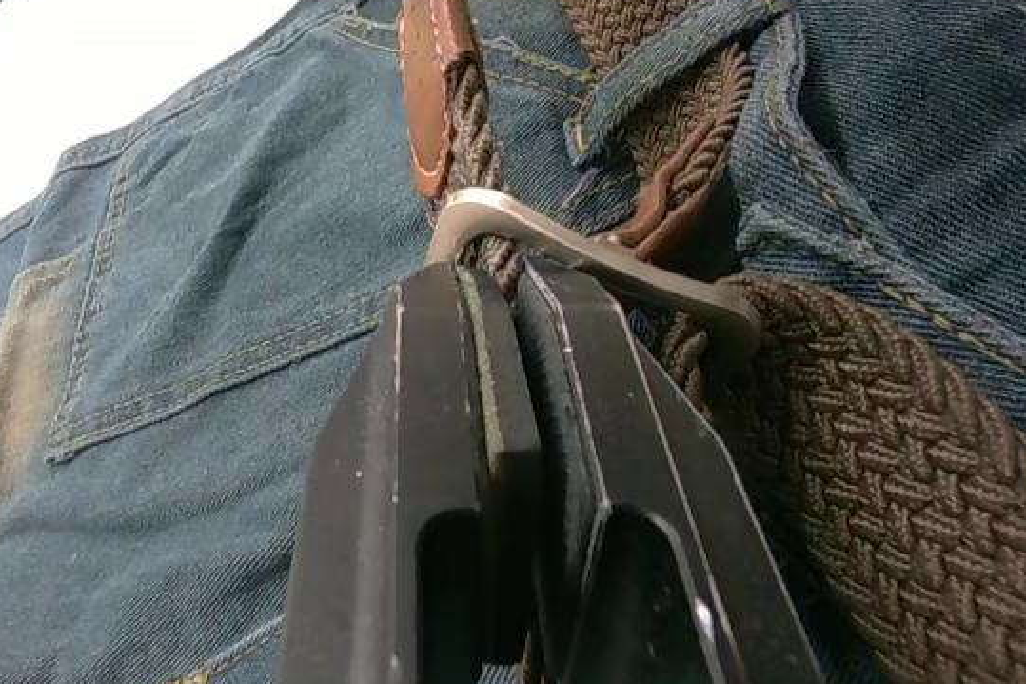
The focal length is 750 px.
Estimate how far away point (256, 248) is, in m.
0.257
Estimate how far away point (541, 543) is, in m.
0.065
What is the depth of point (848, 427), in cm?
9.1
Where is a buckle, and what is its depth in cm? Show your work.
Pixel: (592, 254)
Edge pixels: (437, 219), (760, 322)
Apparent span = √((760 - 437)² + (322 - 219)²) = 339 px
Real span ≈ 4.6 cm
Distance from the camera = focal length · real span / apparent span = 750 · 4.6 / 339 = 10.2 cm
